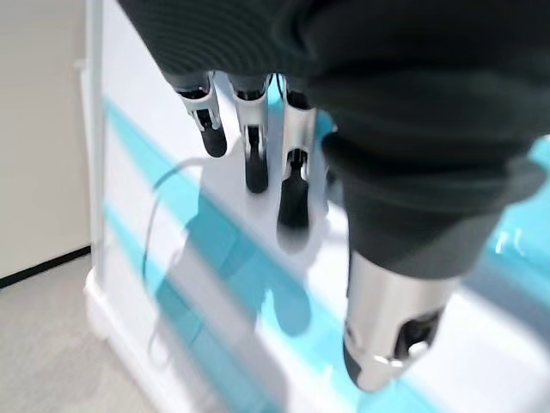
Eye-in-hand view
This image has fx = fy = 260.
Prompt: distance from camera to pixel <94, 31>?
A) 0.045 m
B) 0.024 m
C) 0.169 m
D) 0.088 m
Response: C

